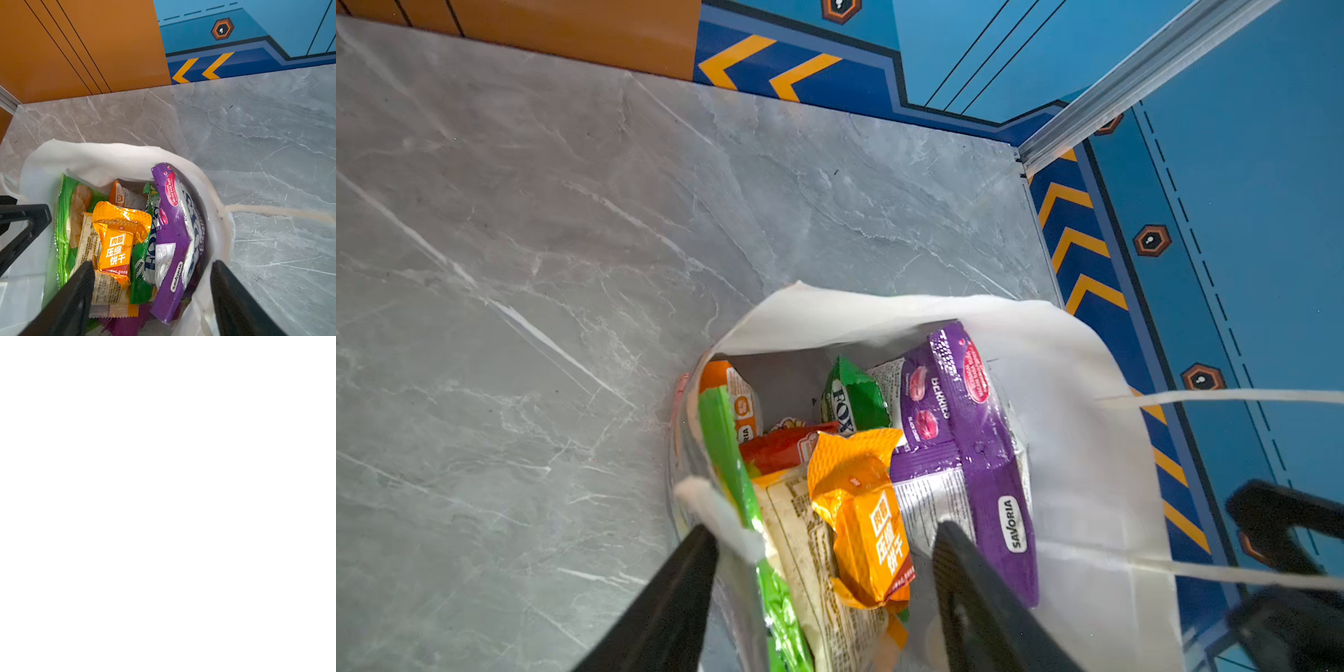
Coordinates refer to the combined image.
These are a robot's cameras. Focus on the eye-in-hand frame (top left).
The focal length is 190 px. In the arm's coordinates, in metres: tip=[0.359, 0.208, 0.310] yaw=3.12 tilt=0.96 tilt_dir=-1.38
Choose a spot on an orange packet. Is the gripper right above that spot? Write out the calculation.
Orange packet: at (118, 232)
Going straight down, the gripper lands at: (179, 265)
Gap right in the picture ≈ -0.066 m
Gap up in the picture ≈ 0.031 m
Picture right, in the arm's axes = (cos(yaw), sin(yaw)) = (cos(3.12), sin(3.12)) = (-1.000, 0.022)
Picture up, in the arm's axes = (-sin(yaw), cos(yaw)) = (-0.022, -1.000)
Move = gap right · picture right + gap up · picture up = -0.066 · (-1.000, 0.022) + 0.031 · (-0.022, -1.000) = (0.065, -0.032) m
New position = tip + move = (0.359, 0.208) + (0.065, -0.032) = (0.424, 0.176) m
Length of the move = √(0.065² + (-0.032)²) = 0.072 m
Lined up (within 0.02 m)? 0.072 ≥ 0.02, so no
